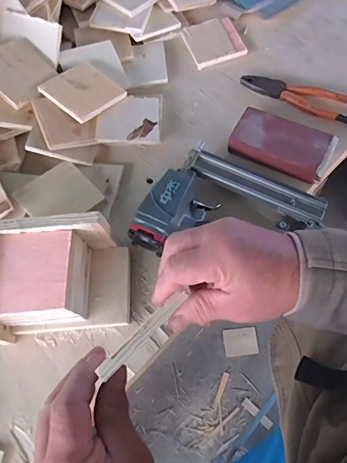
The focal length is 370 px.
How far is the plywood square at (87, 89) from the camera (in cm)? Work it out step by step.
Endpoints: (37, 88), (126, 94)
Actual size ≈ 14.1 cm
Apparent size = √((126 − 37)² + (94 − 88)²) = 89 px
Depth = focal length × actual size / apparent size = 370 × 14.1 / 89 = 58.6 cm
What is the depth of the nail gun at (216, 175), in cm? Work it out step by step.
Endpoints: (129, 238), (326, 201)
Actual size ≈ 27.1 cm
Apparent size = √((326 − 129)² + (238 − 201)²) = 200 px
Depth = focal length × actual size / apparent size = 370 × 27.1 / 200 = 50.1 cm
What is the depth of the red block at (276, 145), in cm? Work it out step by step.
Endpoints: (235, 125), (328, 162)
Actual size ≈ 15.1 cm
Apparent size = √((328 − 235)² + (162 − 125)²) = 100 px
Depth = focal length × actual size / apparent size = 370 × 15.1 / 100 = 55.9 cm
